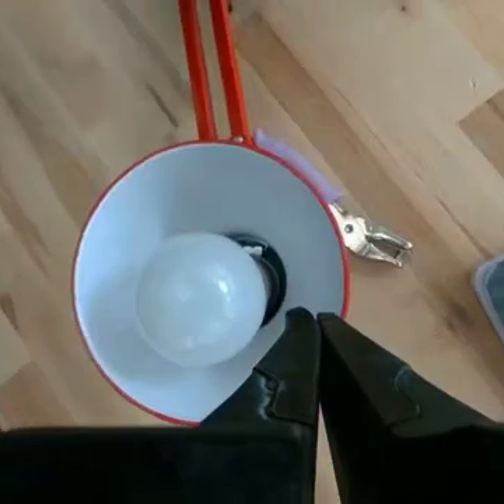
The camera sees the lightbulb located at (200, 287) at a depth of 19 cm.
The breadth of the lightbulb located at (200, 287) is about 5 cm.
